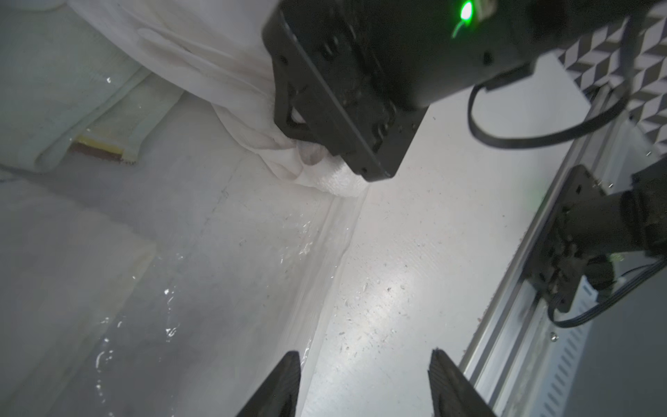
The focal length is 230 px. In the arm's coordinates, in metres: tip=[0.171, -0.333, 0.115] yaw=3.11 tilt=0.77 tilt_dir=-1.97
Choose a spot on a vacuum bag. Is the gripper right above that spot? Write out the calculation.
Vacuum bag: at (223, 252)
Spot straight below the gripper: (305, 314)
Offset right in the image ≈ -0.061 m
Offset up in the image ≈ 0.043 m
Image right, in the arm's axes = (cos(yaw), sin(yaw)) = (cos(3.11), sin(3.11)) = (-1.000, 0.032)
Image up, in the arm's axes = (-sin(yaw), cos(yaw)) = (-0.032, -1.000)
Move = offset right × image right + offset up × image up = -0.061 × (-1.000, 0.032) + 0.043 × (-0.032, -1.000) = (0.060, -0.045) m
Goal = tip + move = (0.171, -0.333) + (0.060, -0.045) = (0.231, -0.378) m
Length of the move = √(0.060² + (-0.045)²) = 0.075 m
Lined up (within 0.02 m)? 0.075 ≥ 0.02, so no
